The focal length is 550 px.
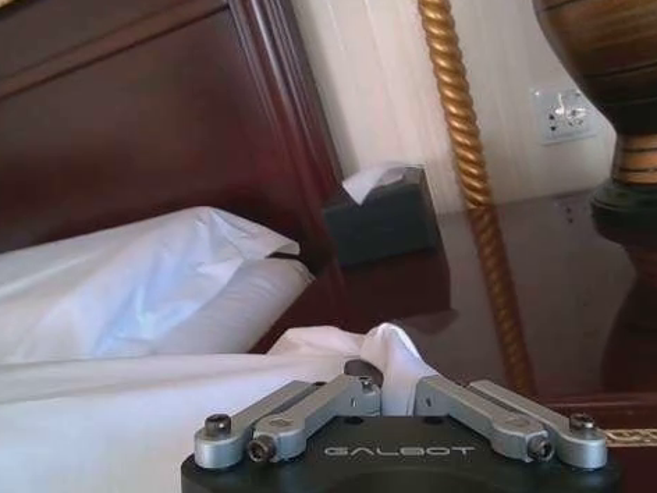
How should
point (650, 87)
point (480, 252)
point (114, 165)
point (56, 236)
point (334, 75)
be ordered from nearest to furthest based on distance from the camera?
point (650, 87) → point (480, 252) → point (334, 75) → point (114, 165) → point (56, 236)

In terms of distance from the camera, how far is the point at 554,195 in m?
0.739

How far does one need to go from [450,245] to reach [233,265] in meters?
0.339

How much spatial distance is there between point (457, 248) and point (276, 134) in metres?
0.370

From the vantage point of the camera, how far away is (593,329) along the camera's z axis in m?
0.408

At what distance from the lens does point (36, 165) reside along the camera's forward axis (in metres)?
1.119

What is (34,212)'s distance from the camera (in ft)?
3.858

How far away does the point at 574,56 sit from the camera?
488 mm

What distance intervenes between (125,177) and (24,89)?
0.843ft

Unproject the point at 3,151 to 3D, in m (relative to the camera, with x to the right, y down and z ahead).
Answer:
(-0.664, -0.195, 1.139)

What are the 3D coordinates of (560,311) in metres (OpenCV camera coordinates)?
(0.194, 0.054, 0.447)

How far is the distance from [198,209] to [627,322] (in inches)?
26.15

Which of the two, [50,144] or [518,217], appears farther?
[50,144]

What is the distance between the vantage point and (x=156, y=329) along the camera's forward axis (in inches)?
27.09

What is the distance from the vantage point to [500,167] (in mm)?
840

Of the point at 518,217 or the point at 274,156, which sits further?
the point at 274,156

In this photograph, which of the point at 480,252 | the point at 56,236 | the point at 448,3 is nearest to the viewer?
the point at 480,252

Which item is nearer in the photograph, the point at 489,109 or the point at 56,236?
the point at 489,109

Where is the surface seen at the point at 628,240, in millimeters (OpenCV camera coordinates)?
(300, -6, 529)

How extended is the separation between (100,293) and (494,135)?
1.961 feet

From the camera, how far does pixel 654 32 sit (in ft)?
1.408

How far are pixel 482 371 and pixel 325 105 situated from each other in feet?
1.978

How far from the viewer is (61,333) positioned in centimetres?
63.3
